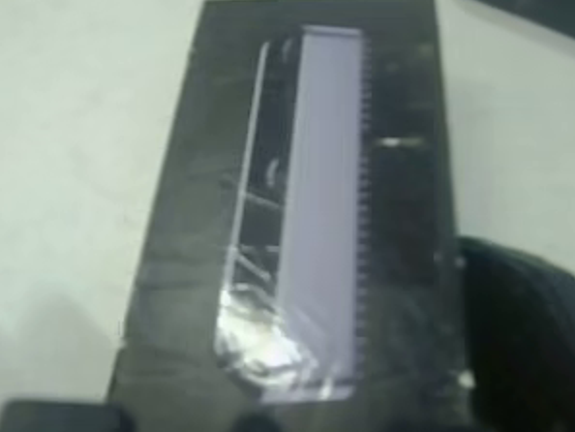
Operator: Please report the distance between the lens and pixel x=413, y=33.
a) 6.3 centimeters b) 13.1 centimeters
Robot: b) 13.1 centimeters
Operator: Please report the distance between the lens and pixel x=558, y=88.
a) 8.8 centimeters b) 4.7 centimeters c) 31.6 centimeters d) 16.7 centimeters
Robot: d) 16.7 centimeters
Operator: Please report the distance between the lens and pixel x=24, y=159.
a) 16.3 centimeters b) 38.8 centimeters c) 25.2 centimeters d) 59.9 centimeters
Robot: a) 16.3 centimeters
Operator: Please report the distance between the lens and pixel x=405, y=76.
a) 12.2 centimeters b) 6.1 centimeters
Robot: a) 12.2 centimeters
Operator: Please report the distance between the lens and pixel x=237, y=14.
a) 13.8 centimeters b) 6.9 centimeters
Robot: a) 13.8 centimeters
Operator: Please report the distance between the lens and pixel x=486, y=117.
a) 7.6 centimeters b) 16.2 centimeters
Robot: b) 16.2 centimeters
